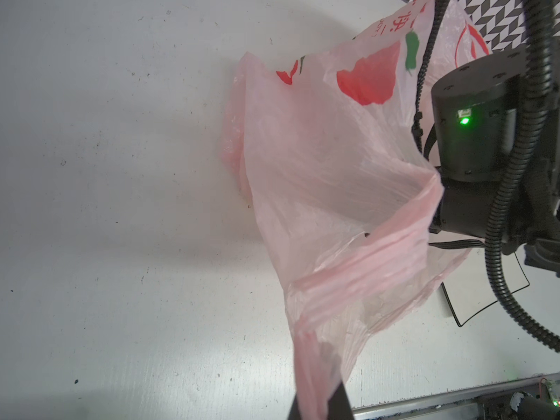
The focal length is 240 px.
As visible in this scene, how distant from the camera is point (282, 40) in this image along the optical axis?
1.249 feet

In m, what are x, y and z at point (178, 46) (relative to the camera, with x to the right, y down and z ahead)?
(-0.124, -0.191, 0.331)

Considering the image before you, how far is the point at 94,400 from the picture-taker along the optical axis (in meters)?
0.234

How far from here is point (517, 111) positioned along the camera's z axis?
0.128 meters

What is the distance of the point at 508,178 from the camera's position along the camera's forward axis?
127 millimetres

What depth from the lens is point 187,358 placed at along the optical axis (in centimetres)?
25.9

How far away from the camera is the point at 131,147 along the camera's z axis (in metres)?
0.291

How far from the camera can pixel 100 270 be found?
25.9 centimetres

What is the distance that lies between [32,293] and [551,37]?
0.408 m

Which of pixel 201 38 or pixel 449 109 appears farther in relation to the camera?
pixel 201 38

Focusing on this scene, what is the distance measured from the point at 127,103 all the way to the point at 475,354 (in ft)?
2.045

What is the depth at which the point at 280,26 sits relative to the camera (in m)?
0.385

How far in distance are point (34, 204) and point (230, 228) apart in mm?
180

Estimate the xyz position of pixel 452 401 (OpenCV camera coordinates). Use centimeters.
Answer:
(27.9, 29.1, 32.9)

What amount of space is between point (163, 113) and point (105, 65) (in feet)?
0.233

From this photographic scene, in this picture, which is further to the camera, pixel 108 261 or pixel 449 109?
pixel 108 261

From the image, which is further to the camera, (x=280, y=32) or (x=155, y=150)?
(x=280, y=32)
